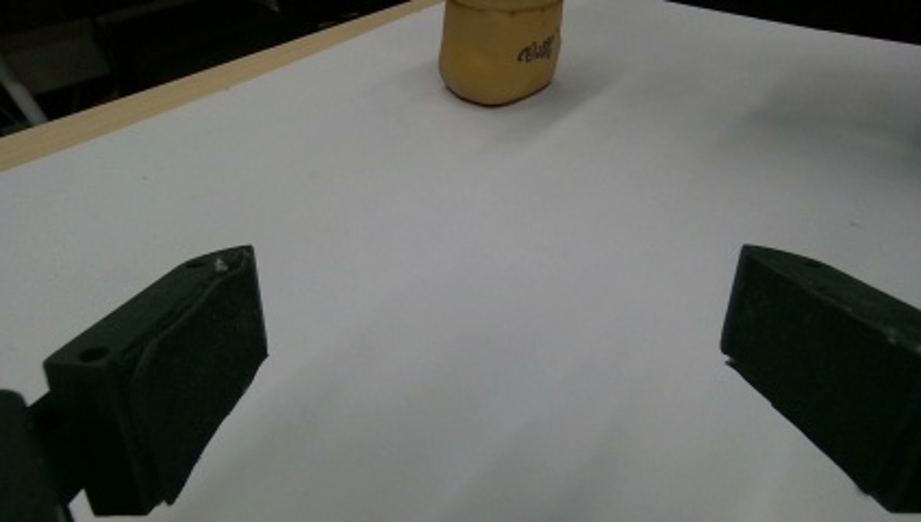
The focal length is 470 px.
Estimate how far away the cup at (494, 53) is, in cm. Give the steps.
True span ≈ 7.8 cm
Endpoints: (439, 53), (557, 53)
Span in the image = 557 − 439 = 118 px
Distance = focal length × true span ÷ span in the image = 470 × 7.8 ÷ 118 = 31.1 cm
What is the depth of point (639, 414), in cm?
16.0
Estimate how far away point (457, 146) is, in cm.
28.3
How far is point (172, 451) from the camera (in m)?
0.067
